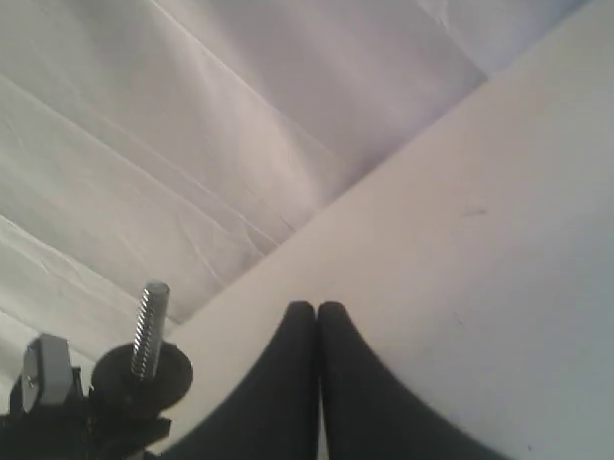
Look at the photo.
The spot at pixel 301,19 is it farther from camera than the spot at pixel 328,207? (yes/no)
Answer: No.
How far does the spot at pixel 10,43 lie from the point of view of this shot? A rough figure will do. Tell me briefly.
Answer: Depth: 0.64 metres.
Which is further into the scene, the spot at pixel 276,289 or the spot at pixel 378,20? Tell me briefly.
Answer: the spot at pixel 276,289
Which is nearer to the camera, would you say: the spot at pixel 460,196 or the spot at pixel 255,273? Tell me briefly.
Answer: the spot at pixel 460,196
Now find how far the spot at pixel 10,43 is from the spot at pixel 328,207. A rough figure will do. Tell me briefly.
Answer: 0.49 metres or so.
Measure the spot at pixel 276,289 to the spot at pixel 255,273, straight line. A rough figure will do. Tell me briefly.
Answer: Roughly 0.12 metres in a straight line.
